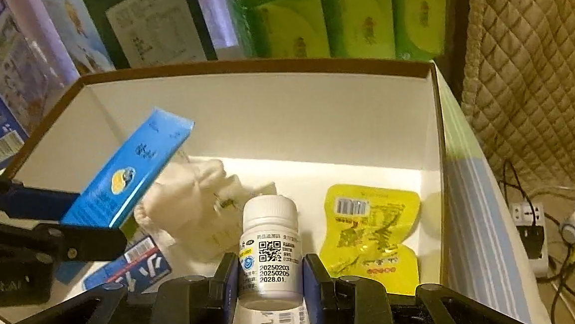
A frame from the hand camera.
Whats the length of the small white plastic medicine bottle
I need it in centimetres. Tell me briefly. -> About 4.1 centimetres, I think.
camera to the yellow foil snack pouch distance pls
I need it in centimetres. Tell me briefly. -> Roughly 27.4 centimetres.
